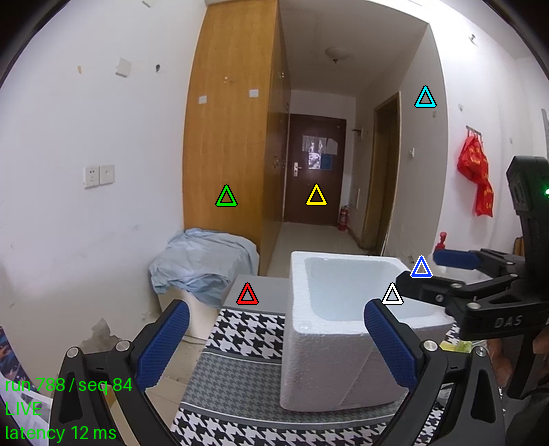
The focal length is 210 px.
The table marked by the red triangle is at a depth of 48 cm.
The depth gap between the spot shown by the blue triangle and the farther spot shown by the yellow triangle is 243 cm.
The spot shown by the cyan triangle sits 113 cm from the camera.
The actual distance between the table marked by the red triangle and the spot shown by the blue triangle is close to 150 cm.
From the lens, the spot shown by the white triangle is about 27 cm away.
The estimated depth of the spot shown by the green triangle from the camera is 138 cm.
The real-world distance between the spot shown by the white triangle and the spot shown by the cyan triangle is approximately 187 cm.
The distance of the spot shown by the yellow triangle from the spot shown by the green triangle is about 269 cm.
